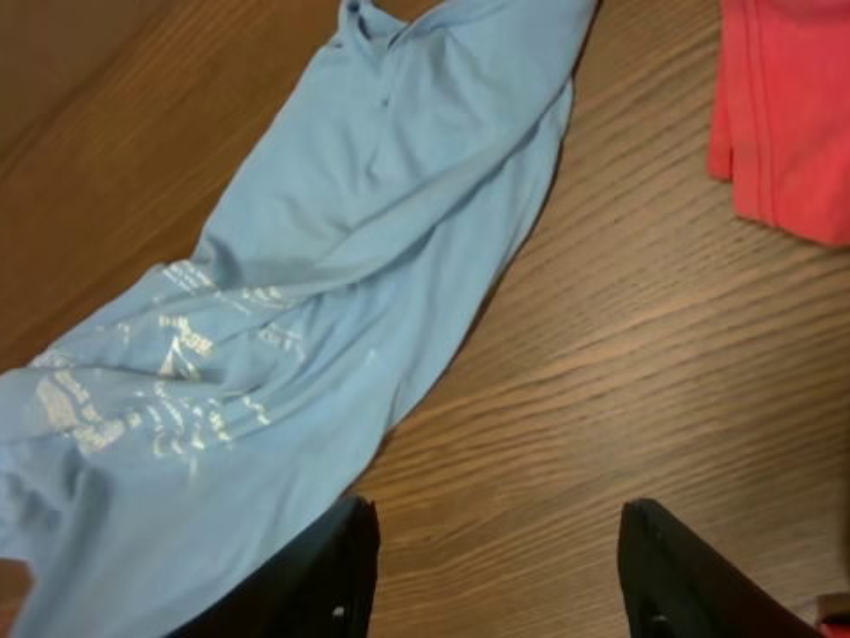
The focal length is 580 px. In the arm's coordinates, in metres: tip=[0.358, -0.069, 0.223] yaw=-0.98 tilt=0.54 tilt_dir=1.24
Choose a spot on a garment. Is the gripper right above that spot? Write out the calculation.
Garment: at (144, 458)
Spot straight below the gripper: (646, 379)
Offset right in the image ~ -0.373 m
Offset up in the image ~ -0.075 m
Image right, in the arm's axes = (cos(yaw), sin(yaw)) = (cos(-0.98), sin(-0.98)) = (0.557, -0.830)
Image up, in the arm's axes = (-sin(yaw), cos(yaw)) = (0.830, 0.557)
Move = offset right * image right + offset up * image up = -0.373 * (0.557, -0.830) + (-0.075) * (0.830, 0.557) = (-0.270, 0.268) m
New position = tip + move = (0.358, -0.069) + (-0.270, 0.268) = (0.088, 0.199) m
Distance to move = sqrt((-0.270)**2 + 0.268**2) = 0.380 m
Lined up (within 0.02 m)? 0.380 >= 0.02, so no
